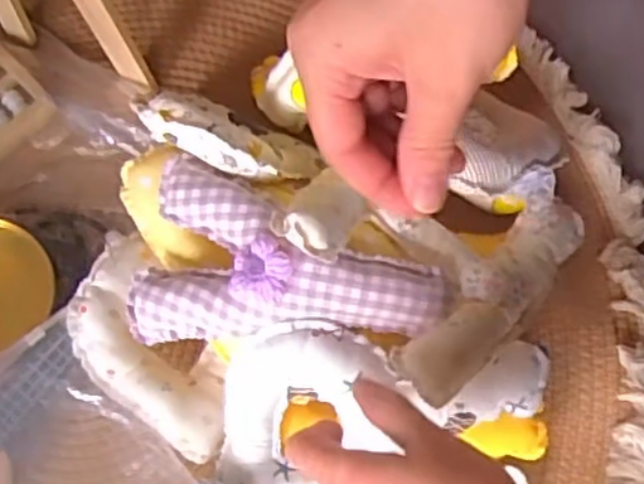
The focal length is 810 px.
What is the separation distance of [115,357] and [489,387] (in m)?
0.230

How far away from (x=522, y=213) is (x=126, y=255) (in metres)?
0.264

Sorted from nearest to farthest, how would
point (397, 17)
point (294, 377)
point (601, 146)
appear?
point (397, 17)
point (294, 377)
point (601, 146)

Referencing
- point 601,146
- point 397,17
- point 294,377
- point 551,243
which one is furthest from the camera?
point 601,146

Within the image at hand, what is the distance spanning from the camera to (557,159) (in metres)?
0.534

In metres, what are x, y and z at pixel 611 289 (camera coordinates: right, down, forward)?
(0.199, 0.033, 0.558)

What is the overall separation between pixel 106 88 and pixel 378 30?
403 mm

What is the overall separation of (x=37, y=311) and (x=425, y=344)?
0.270 meters

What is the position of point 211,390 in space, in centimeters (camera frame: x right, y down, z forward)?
(-7.1, 9.5, 51.9)

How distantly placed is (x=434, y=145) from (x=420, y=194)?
22mm

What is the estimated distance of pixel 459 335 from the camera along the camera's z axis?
462mm

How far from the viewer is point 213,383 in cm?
52.2

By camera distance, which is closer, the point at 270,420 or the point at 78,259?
the point at 270,420

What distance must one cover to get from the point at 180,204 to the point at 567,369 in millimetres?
274

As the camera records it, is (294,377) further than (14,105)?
No

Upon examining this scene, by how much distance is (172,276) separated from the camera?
1.634 feet

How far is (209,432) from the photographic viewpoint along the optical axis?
1.677ft

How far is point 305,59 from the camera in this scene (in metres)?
0.295

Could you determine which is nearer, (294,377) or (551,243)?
(294,377)

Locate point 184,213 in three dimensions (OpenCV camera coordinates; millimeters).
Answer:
(-85, -17, 503)

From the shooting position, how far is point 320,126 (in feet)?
1.021

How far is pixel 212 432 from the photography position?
0.511 m

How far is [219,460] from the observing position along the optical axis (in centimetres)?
51.0
